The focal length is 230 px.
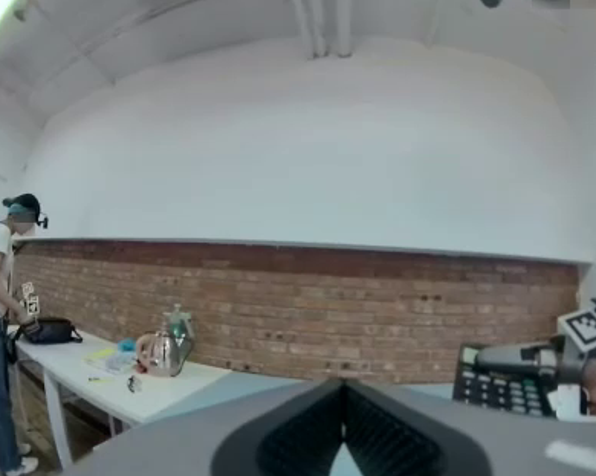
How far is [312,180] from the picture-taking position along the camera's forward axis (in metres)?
1.138

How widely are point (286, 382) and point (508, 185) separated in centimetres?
154.8

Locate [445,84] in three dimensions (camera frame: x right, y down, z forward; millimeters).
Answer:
(896, -1036, 1198)

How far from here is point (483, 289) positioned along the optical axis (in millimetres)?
951

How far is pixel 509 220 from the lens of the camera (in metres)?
0.892

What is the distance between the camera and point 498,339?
85.5cm

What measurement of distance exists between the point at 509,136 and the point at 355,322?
145.2 centimetres

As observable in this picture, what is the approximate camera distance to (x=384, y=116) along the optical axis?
118.1cm

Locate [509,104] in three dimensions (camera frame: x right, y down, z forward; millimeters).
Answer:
(1360, -977, 1088)

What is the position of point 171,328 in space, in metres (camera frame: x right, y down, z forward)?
(-0.662, 0.445, 1.095)

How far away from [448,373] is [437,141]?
1231 millimetres

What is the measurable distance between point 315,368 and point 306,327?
209mm

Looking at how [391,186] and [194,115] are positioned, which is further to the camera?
[194,115]

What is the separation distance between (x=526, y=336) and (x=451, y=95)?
152.3 centimetres

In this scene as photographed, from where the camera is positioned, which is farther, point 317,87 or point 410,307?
point 317,87

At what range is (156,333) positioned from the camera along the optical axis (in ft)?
3.062

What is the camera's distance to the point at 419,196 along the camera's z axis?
1.017 metres

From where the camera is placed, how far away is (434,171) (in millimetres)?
1037

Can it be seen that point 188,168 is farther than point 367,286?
Yes

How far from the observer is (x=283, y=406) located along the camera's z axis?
7.5 cm

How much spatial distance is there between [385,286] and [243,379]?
0.831 m
